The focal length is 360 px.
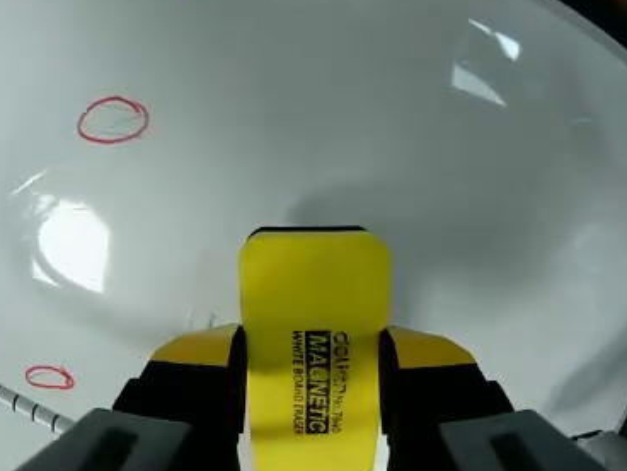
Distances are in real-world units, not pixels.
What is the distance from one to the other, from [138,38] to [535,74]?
9.09 inches

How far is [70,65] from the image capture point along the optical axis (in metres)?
0.14

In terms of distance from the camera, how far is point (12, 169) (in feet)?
0.47

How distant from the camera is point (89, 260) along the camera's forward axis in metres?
0.16

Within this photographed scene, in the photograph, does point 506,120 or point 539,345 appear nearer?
point 506,120

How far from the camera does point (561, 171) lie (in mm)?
187

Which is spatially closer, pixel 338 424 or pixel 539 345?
pixel 338 424

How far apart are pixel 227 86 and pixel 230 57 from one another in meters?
0.01

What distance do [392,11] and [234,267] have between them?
154 millimetres

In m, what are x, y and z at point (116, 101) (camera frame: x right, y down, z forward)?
(-0.097, -0.062, 0.147)

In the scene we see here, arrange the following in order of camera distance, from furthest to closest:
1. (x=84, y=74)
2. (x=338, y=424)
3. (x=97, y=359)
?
(x=97, y=359)
(x=84, y=74)
(x=338, y=424)

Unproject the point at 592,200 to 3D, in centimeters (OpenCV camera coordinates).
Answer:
(19.4, -1.5, 19.5)

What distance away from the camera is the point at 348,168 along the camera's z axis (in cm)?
16.8

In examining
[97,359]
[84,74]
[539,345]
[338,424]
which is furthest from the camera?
[539,345]

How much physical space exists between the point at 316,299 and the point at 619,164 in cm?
25.8

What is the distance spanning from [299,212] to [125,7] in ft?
0.46

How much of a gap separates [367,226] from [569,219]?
0.14 metres

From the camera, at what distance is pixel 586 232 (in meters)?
0.20

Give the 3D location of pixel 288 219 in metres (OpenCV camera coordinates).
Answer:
(-0.012, -0.007, 0.167)

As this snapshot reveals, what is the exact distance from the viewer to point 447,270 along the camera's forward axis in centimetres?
18.3

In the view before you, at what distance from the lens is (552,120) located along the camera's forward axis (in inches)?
7.15

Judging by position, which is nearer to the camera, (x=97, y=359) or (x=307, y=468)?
(x=307, y=468)

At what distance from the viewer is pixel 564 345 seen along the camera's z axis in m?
0.21
